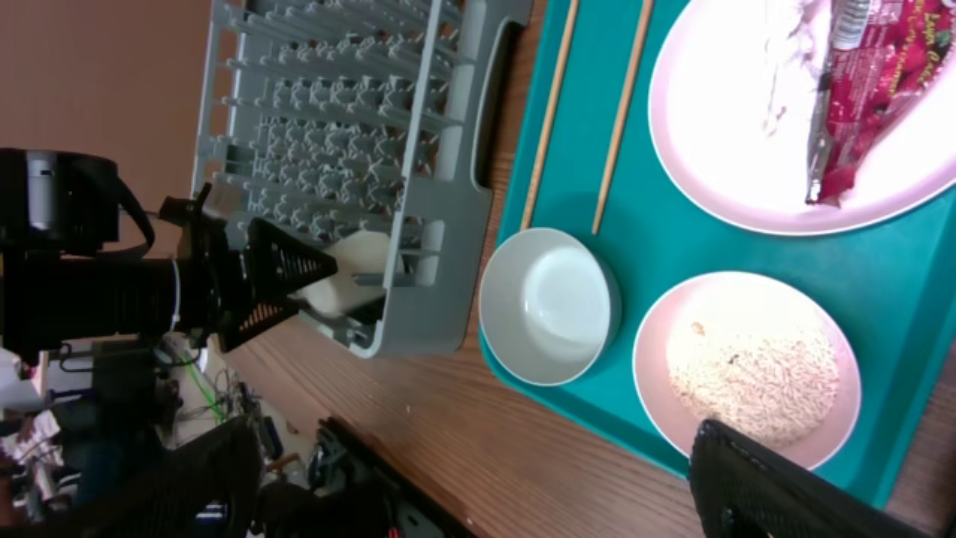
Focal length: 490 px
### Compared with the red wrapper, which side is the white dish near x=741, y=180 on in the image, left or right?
Left.

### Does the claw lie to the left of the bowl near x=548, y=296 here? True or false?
True.

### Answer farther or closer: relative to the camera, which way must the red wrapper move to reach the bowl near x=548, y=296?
Farther.

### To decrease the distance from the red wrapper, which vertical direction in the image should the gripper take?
Up.

